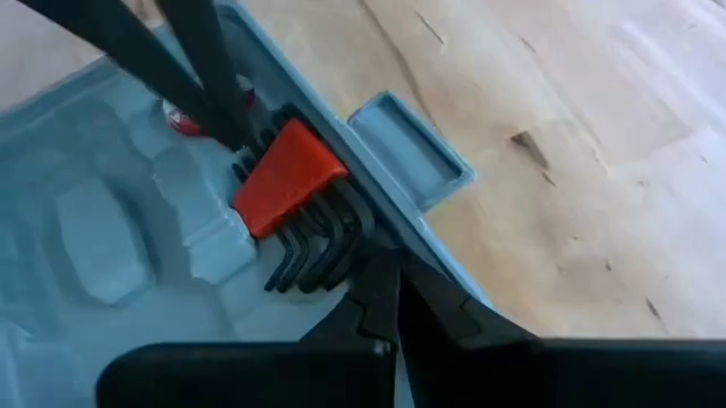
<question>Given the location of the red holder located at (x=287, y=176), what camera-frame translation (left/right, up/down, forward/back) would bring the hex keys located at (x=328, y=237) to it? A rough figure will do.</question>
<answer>Left: 13 mm; up: 19 mm; forward: 2 mm</answer>
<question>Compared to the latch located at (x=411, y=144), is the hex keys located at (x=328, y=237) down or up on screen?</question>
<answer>Down</answer>
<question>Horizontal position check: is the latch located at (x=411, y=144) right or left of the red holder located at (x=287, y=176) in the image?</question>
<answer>Right</answer>
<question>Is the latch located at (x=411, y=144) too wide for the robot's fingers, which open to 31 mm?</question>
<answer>No</answer>
